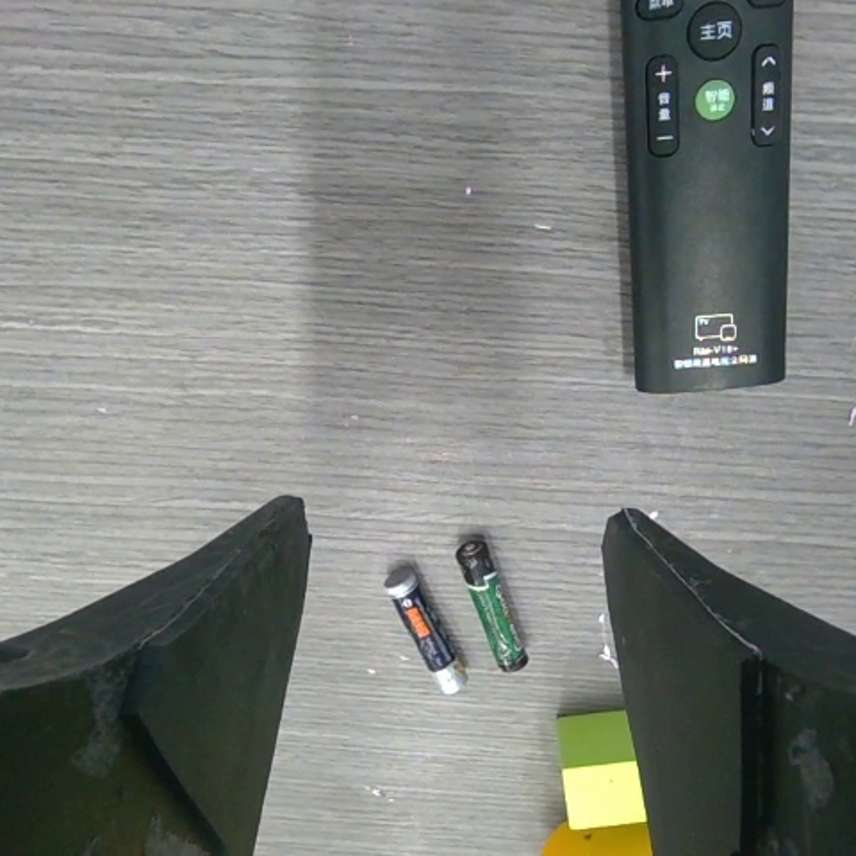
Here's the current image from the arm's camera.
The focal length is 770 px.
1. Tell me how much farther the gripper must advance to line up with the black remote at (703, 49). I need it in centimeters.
10.0 cm
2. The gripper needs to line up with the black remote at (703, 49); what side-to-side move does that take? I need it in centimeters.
right 5.7 cm
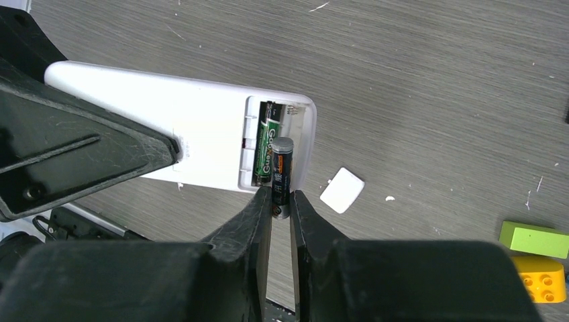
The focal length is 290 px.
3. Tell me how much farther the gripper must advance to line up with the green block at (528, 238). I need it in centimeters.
4.5 cm
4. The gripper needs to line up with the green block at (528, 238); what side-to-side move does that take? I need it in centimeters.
right 25.0 cm
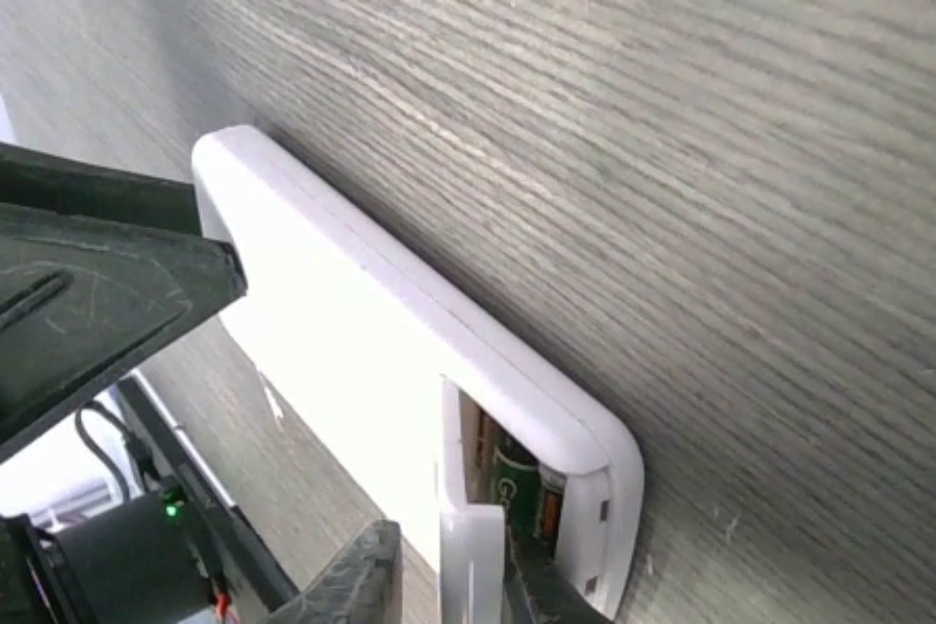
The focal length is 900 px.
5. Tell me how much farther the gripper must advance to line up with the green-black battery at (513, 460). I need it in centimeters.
0.6 cm
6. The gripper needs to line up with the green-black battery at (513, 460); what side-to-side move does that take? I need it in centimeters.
right 1.1 cm
